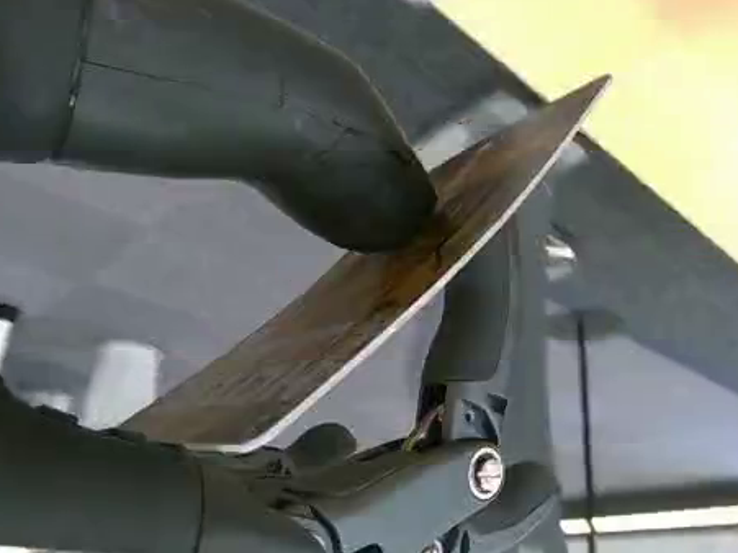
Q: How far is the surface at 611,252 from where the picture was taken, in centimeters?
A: I'd estimate 199.6 cm.
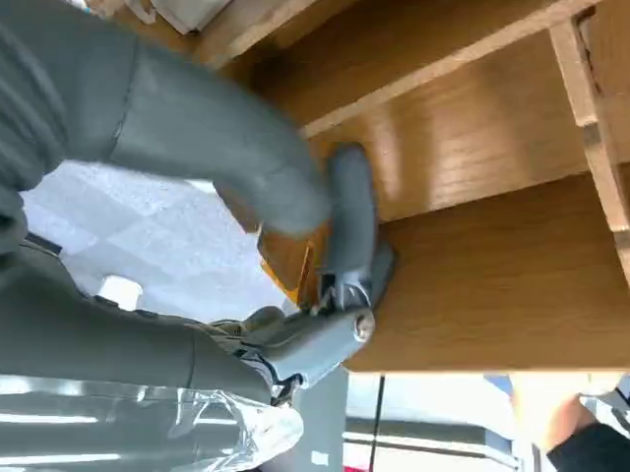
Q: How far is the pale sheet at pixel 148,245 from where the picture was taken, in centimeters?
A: I'd estimate 235.9 cm.
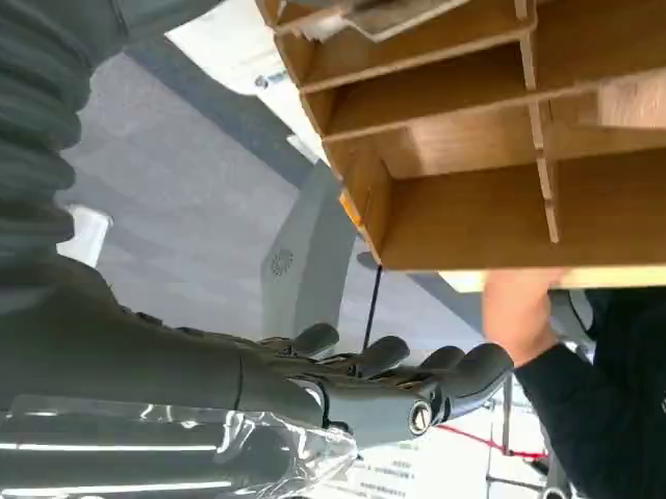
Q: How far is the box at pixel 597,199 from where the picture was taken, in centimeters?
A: I'd estimate 20.8 cm.
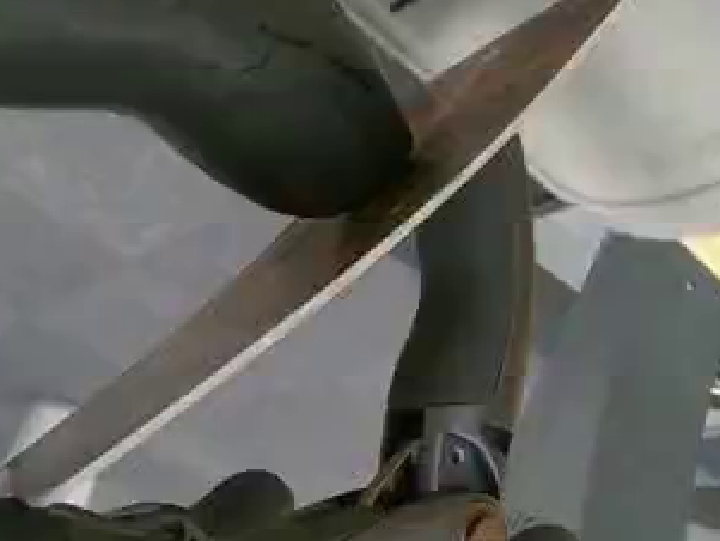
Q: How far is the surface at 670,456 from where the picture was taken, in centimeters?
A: I'd estimate 136.7 cm.
